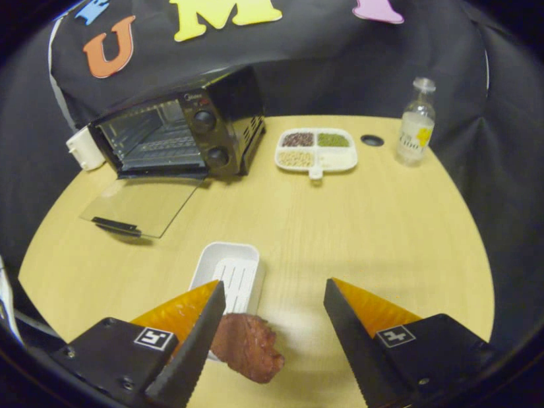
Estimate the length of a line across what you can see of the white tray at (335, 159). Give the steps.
Real size ≈ 16.0 cm
Edges: (275, 153), (356, 153)
Apparent size = 356 - 275 = 81 px
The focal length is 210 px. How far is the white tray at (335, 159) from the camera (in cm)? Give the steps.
Distance = focal length * real size / apparent size = 210 * 16.0 / 81 = 41.5 cm
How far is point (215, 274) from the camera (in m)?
0.242
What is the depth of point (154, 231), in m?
0.321
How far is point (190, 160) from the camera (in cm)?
39.7
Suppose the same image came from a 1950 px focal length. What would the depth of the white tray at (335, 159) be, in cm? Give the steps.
Distance = focal length * real size / apparent size = 1950 * 16.0 / 81 = 385.2 cm
